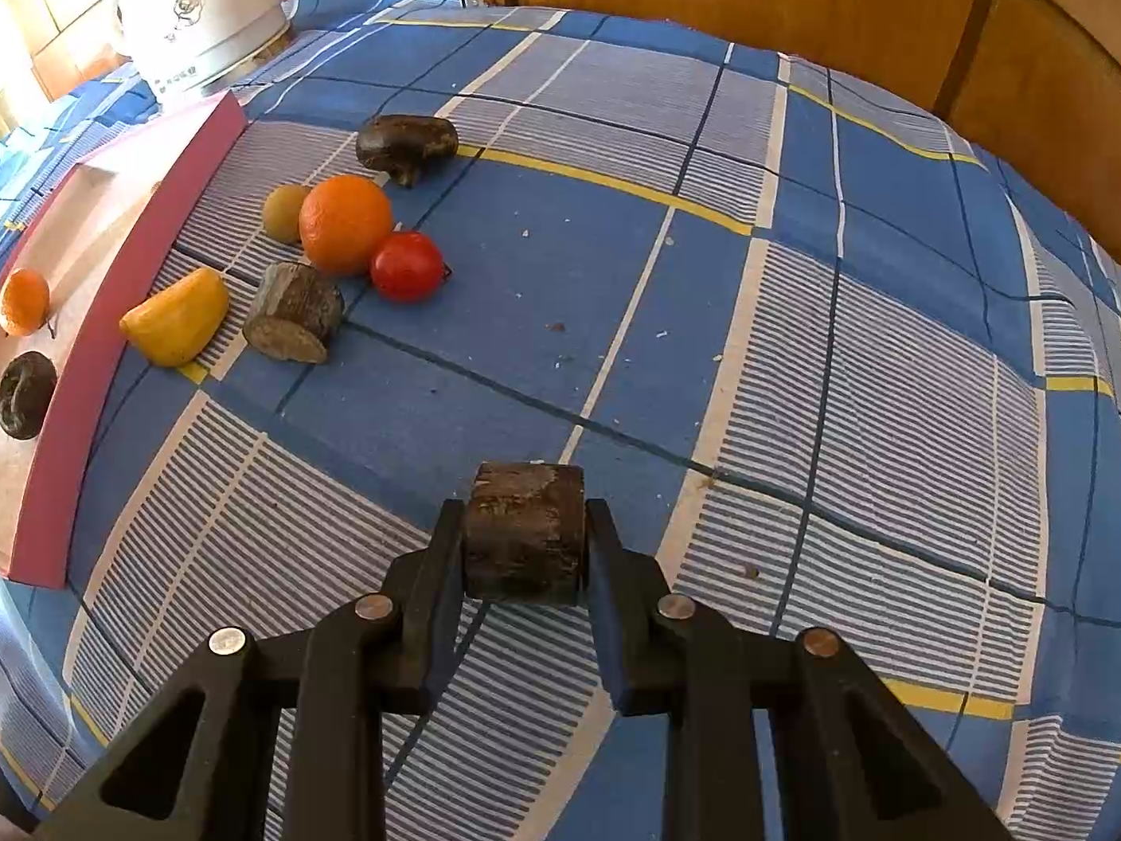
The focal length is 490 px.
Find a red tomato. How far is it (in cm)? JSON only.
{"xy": [407, 266], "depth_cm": 16.5}
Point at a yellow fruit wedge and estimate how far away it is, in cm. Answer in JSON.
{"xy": [177, 320], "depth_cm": 15.7}
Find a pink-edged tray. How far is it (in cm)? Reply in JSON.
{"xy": [133, 173], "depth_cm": 25.8}
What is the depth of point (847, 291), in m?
0.170
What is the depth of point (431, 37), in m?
0.299
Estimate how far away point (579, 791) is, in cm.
9.7
